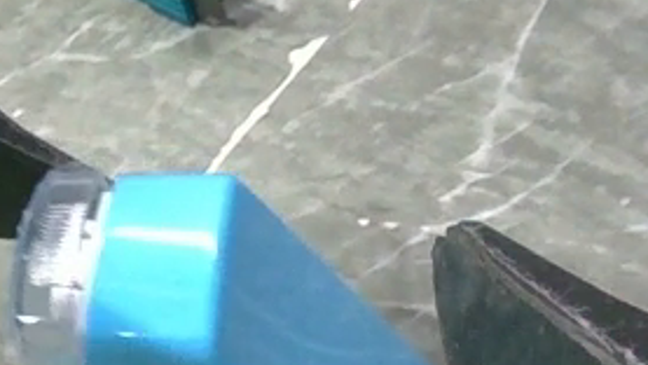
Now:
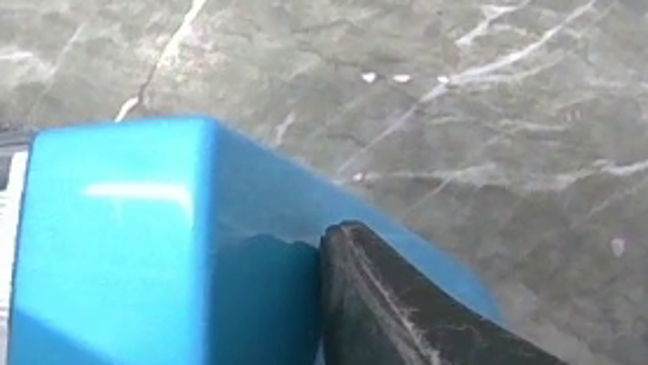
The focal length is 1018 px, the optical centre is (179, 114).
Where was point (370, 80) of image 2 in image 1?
[364, 225]
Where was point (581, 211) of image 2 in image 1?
hidden
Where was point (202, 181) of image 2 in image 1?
[221, 212]
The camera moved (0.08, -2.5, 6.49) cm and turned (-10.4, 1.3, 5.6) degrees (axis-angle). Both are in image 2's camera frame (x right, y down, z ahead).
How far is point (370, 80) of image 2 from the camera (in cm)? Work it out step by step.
Same point in image 1: (364, 225)
Lens distortion: small
With the camera's turn undone = (364, 225) rotated by (10.4, -1.3, -5.6) degrees = (341, 22)
Shift in y = 22 − 80 = -58 px
Pixels from centre = 22 − 114 = -92 px
Depth = (focal length × move down − pixels from centre × move ahead) / shift = (1018 × (-2.5) − (-92) × 6.49) / (-58) = (-2545 − (-597.08)) / (-58) = -1947.92 / (-58) = 33.6 cm
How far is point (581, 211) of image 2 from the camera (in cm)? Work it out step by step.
Same point in image 1: hidden, so can't triangulate
Depth ≈ 30.2 cm
